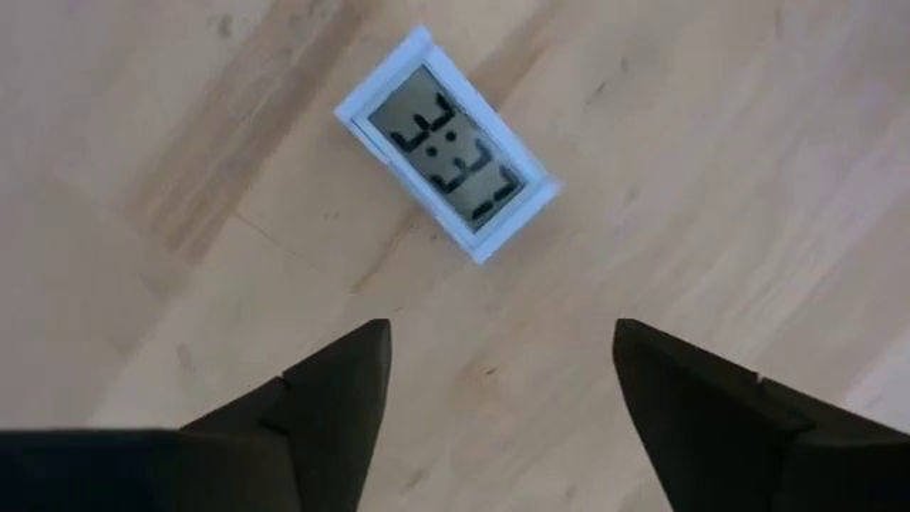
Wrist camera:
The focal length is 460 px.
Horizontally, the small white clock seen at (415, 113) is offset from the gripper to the left.
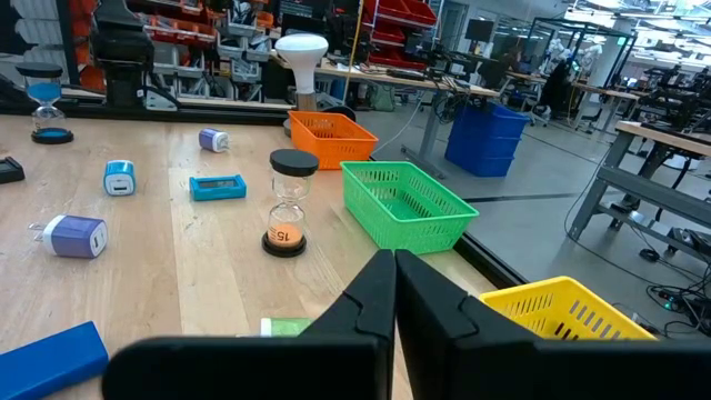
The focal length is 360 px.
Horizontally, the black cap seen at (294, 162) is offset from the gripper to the left.
